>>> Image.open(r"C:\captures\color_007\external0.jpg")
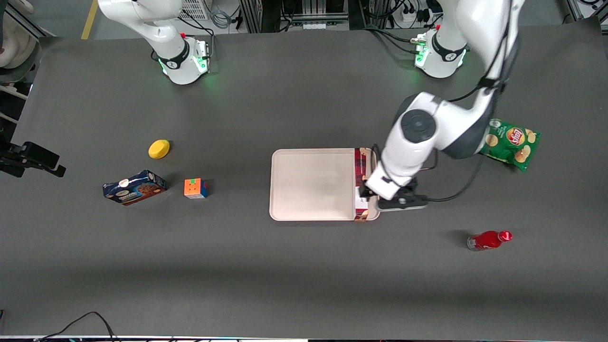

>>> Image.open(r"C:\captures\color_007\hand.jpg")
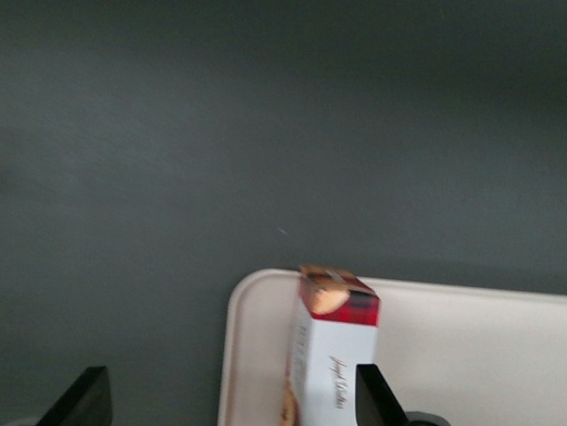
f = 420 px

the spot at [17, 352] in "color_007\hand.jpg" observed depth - 12 inches
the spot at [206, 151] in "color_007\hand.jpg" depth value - 12 inches
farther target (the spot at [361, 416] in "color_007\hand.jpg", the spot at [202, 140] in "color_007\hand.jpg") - the spot at [202, 140] in "color_007\hand.jpg"
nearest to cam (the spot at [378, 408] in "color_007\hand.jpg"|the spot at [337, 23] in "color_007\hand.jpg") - the spot at [378, 408] in "color_007\hand.jpg"
